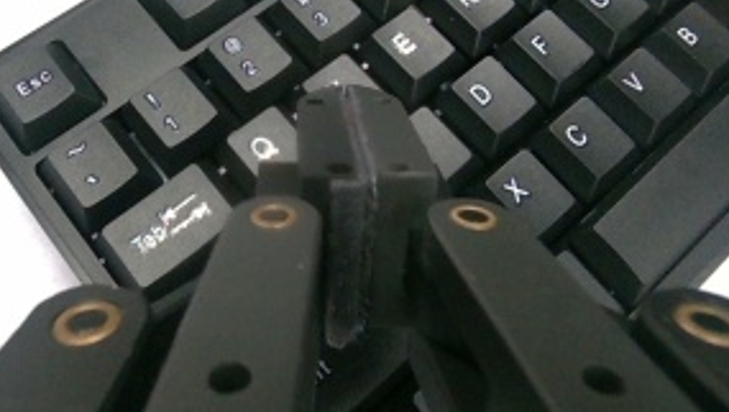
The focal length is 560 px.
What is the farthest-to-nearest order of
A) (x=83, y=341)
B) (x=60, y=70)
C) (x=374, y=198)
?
(x=60, y=70) > (x=374, y=198) > (x=83, y=341)

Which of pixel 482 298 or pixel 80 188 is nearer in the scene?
pixel 482 298

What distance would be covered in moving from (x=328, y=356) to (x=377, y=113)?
42 millimetres

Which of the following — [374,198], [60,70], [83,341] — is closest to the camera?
[83,341]

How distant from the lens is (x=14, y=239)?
113 mm

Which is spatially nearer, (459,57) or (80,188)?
(80,188)

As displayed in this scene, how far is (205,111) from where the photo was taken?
10.5 centimetres

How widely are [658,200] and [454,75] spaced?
0.05 metres

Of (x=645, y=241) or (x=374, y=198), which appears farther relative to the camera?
(x=645, y=241)

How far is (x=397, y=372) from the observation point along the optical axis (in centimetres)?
9.6

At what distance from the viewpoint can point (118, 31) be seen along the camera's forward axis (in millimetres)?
111

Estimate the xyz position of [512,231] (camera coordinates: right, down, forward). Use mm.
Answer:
(19, 3, 77)

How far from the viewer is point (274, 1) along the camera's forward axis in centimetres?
11.8

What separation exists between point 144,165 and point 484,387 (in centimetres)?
7.2

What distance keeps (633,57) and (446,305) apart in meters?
0.08

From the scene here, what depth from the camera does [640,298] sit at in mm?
110

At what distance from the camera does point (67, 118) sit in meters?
0.10

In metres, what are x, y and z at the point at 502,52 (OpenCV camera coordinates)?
(0.029, -0.033, 0.122)

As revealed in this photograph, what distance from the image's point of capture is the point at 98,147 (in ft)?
0.33

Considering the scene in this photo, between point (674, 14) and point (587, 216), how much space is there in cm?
5.6

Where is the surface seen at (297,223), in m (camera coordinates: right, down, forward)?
(-0.009, 0.002, 0.076)

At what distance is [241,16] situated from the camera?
0.379ft
